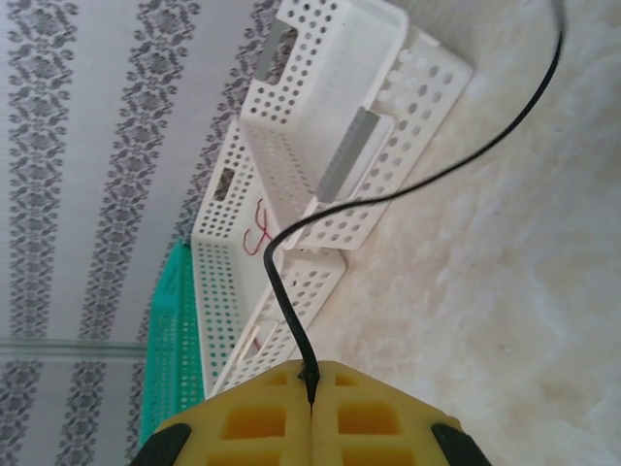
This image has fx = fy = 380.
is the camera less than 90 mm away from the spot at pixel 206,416 yes
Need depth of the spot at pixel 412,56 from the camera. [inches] I'd say 10.2 in.
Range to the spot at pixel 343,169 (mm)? 297 mm from the camera.
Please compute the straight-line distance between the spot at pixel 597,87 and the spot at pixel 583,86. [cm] Close to 0.8 cm.
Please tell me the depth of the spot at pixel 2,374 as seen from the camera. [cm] About 84.5 cm.
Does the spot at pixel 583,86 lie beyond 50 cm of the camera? no
